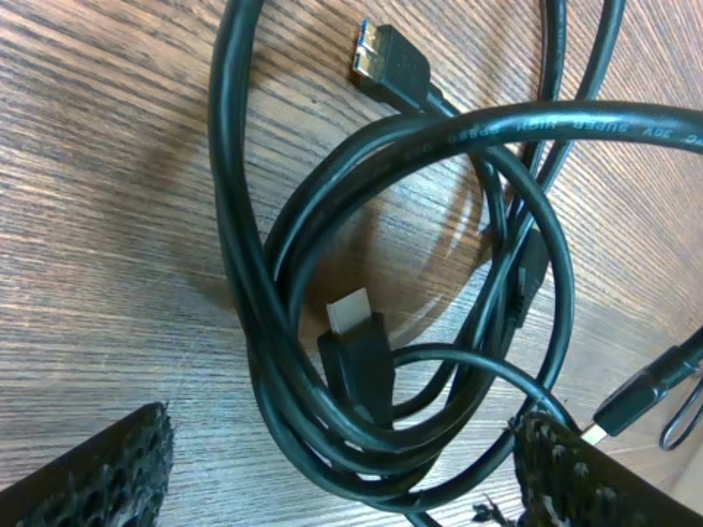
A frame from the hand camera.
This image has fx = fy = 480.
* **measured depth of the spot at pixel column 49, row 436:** 11 centimeters
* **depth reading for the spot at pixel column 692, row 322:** 41 centimeters
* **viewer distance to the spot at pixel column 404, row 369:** 19 centimeters
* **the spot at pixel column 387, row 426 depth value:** 14 centimeters
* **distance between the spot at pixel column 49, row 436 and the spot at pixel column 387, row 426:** 9 centimeters
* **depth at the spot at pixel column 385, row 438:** 13 centimeters
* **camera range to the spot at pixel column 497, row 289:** 17 centimeters
